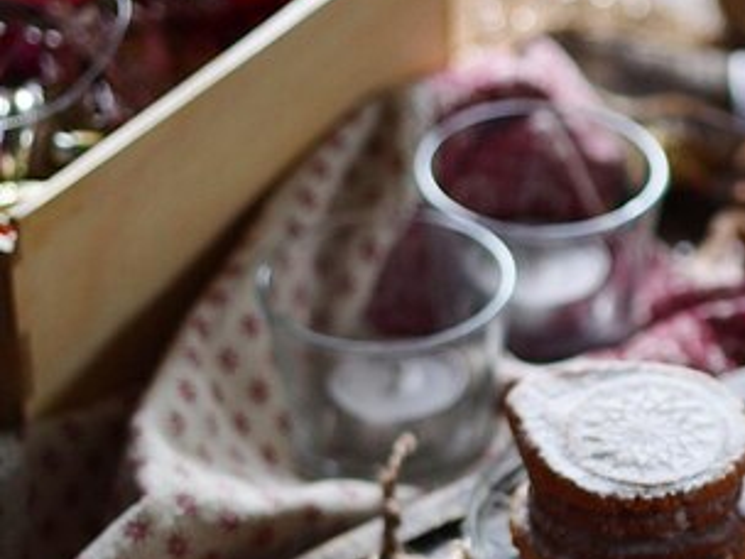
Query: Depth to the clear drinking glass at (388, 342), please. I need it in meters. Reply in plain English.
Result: From the viewpoint of this photo, the clear drinking glass at (388, 342) is 1.028 m away.
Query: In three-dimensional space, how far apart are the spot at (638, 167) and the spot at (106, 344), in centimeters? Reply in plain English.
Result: The segment joining the spot at (638, 167) and the spot at (106, 344) has a length of 18.9 cm.
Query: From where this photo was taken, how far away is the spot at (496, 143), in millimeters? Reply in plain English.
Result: Along the camera's viewing axis, the spot at (496, 143) is 1037 mm out.
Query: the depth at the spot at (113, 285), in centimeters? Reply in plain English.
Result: The distance between the lens and the spot at (113, 285) is 93.7 cm.
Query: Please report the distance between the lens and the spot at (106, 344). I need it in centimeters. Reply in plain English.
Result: The z-distance from the camera to the spot at (106, 344) is 94.5 cm.
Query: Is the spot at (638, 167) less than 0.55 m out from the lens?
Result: no
